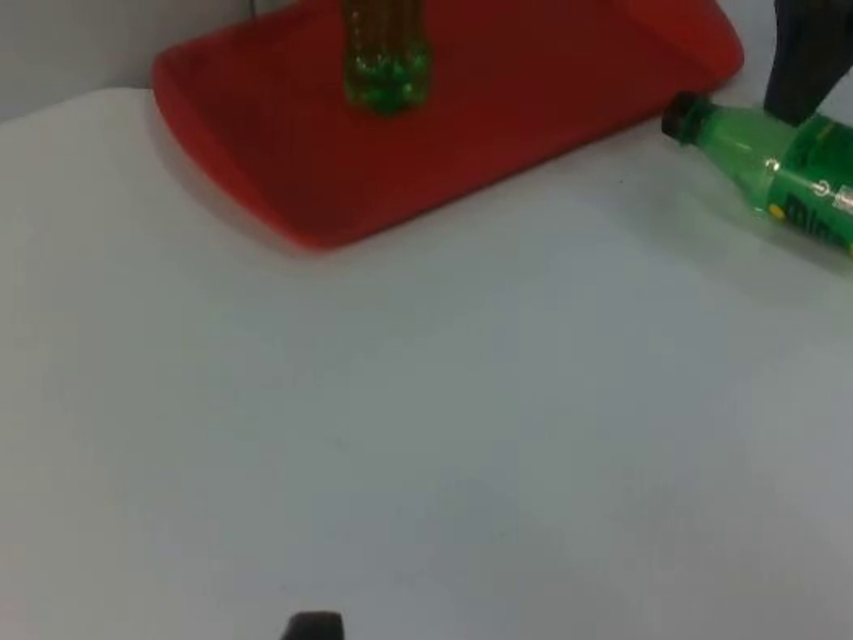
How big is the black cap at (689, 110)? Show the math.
Real size: about 2.9 cm
Edge pixels: (673, 137), (700, 95)
Apparent size = sqrt((700 - 673)^2 + (137 - 95)^2) = 50 px
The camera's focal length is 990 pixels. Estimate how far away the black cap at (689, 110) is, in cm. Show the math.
Depth = focal length * real size / apparent size = 990 * 2.9 / 50 = 57.4 cm
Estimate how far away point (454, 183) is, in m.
0.632
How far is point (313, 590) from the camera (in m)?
0.456
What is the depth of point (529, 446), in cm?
50.2
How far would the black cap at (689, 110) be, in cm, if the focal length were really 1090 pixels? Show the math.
Depth = focal length * real size / apparent size = 1090 * 2.9 / 50 = 63.2 cm
